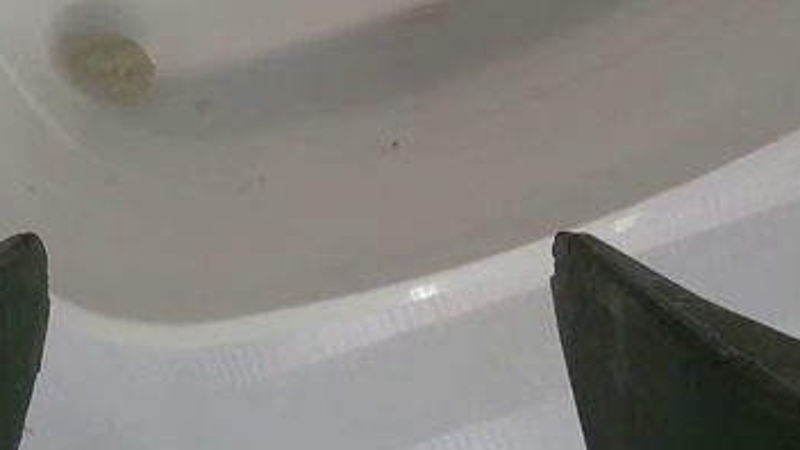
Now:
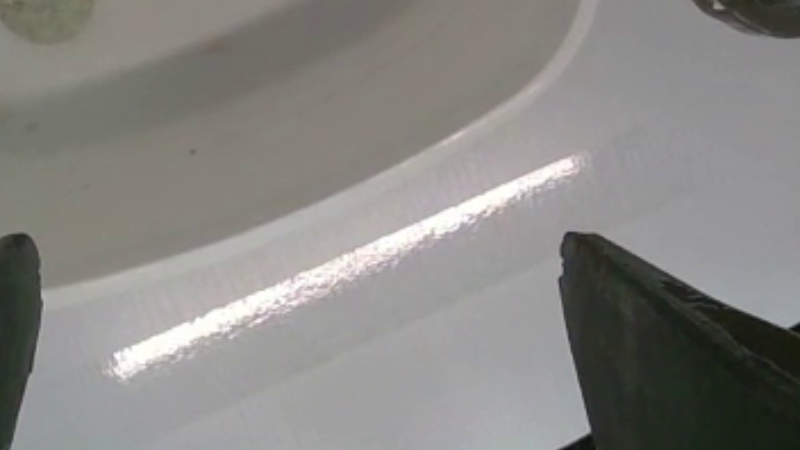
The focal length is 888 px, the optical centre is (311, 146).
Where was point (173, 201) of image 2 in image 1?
[367, 209]
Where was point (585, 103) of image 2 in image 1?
out of view
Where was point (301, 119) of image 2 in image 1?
[534, 109]
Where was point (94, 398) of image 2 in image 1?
[261, 421]
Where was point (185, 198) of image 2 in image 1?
[381, 208]
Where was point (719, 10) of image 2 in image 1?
out of view
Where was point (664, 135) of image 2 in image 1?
out of view
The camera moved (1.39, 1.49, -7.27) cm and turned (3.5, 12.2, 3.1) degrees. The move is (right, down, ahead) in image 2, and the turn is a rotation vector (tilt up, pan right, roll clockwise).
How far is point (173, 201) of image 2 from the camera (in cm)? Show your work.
In image 1: (367, 209)
Lens distortion: small
With the camera's turn undone = (367, 209) rotated by (-3.5, -12.2, -3.1) degrees = (182, 267)
Shift in y = 267 − 201 = 66 px
Pixels from centre = 267 − 146 = 121 px
Depth = (focal length × move down − pixels from centre × move ahead) ÷ shift = (888 × 1.49 − 121 × (-7.27)) ÷ 66 = (1323.12 − (-879.67)) ÷ 66 = 2202.79 ÷ 66 = 33.4 cm
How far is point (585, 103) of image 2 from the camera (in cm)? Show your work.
In image 1: out of view, so can't triangulate
Depth by eye ≈ 41.9 cm
